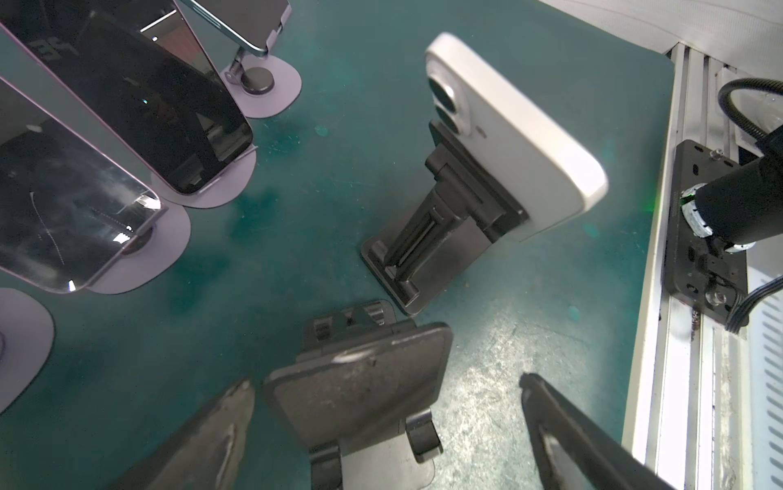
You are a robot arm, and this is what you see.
| the black folding phone stand at (357, 392) ahead of fingertips along the approach axis (mm) | 8 |
| the round grey stand at (140, 266) distance along gripper axis (mm) | 119 |
